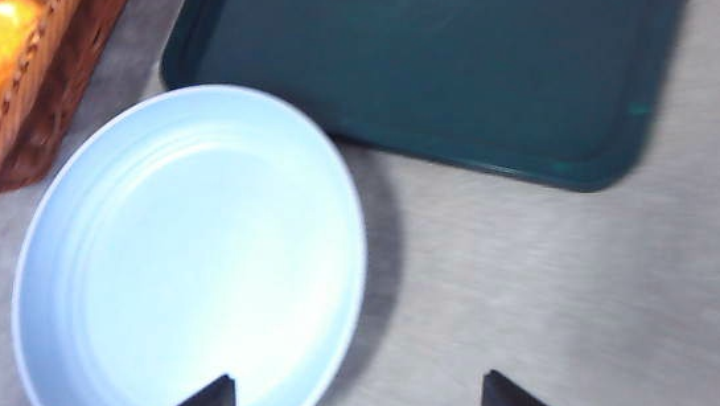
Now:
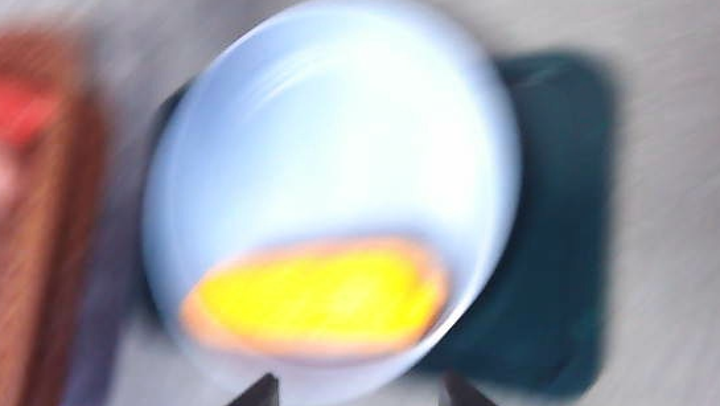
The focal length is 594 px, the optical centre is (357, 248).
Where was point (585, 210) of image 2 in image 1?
[661, 22]
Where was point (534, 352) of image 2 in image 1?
[585, 142]
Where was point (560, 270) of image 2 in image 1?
[626, 72]
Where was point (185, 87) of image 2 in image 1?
out of view
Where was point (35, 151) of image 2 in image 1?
out of view
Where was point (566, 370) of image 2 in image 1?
[613, 158]
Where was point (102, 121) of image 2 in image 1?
out of view
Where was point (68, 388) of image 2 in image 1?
[76, 141]
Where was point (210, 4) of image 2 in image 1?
out of view
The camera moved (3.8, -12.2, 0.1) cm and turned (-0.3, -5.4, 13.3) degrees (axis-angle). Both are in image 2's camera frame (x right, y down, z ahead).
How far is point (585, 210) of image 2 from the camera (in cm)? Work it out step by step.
Match in image 1: (661, 22)
Lens distortion: small
Without the rotation = (661, 22) rotated by (0.3, 5.4, -13.3) degrees = (670, -67)
Shift in y = -67 - 210 = -277 px
Pixels from centre = -67 - 248 = -315 px
Depth = (focal length * move down - pixels from centre * move ahead) / shift = (594 * (-12.2) - (-315) * 0.1) / (-277) = (-7246.8 - (-31.5)) / (-277) = -7215.3 / (-277) = 26.0 cm
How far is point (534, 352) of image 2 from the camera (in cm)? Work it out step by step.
Match in image 1: (585, 142)
Lens distortion: small
Without the rotation = (585, 142) rotated by (0.3, 5.4, -13.3) degrees = (619, 76)
Shift in y = 76 - 352 = -276 px
Pixels from centre = 76 - 248 = -172 px
Depth = (focal length * move down - pixels from centre * move ahead) / shift = (594 * (-12.2) - (-172) * 0.1) / (-276) = (-7246.8 - (-17.2)) / (-276) = -7229.6 / (-276) = 26.2 cm
